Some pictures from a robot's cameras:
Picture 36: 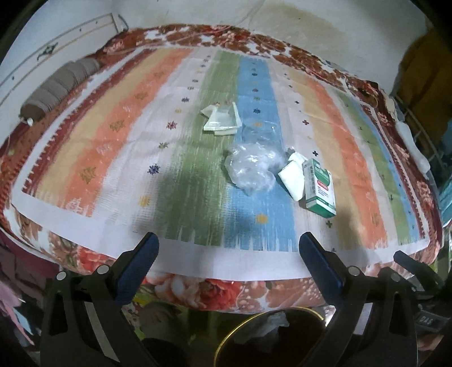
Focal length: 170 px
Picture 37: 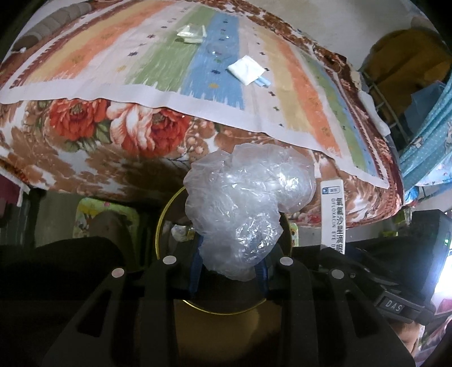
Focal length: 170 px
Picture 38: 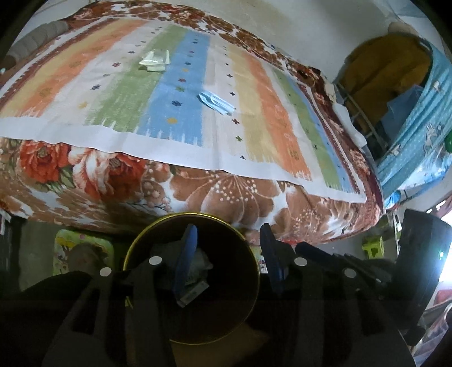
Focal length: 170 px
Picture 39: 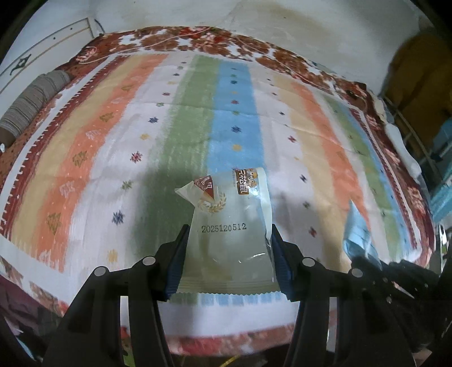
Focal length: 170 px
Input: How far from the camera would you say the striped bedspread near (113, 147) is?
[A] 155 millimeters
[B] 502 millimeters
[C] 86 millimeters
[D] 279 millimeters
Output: D
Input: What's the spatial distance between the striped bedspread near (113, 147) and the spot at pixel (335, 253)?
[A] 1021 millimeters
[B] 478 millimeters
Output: B
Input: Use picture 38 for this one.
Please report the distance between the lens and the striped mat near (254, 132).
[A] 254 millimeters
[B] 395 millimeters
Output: B
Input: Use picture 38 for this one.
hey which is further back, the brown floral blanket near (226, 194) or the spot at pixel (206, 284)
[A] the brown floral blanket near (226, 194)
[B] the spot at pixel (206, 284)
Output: B
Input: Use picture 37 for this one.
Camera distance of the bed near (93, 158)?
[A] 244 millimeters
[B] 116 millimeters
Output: A
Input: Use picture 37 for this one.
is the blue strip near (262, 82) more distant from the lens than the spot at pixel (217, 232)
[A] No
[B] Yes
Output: B
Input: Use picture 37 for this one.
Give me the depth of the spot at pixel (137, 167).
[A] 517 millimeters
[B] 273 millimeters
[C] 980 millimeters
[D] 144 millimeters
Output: B
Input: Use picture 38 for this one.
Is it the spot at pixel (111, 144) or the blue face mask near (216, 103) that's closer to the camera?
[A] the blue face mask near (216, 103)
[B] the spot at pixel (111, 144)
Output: B
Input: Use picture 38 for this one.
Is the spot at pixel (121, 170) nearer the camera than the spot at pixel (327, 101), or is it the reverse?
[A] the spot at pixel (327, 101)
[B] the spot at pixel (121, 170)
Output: B
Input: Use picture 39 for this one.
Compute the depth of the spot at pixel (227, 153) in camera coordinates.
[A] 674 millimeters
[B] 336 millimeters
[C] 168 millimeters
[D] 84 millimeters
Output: B
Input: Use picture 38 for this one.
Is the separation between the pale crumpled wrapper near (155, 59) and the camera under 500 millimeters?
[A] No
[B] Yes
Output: B
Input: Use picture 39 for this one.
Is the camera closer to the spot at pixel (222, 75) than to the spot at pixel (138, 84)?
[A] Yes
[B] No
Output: B
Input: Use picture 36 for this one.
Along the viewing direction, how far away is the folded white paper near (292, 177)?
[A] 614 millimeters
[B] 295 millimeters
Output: B
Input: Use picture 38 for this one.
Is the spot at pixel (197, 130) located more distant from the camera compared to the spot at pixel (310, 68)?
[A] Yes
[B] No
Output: B
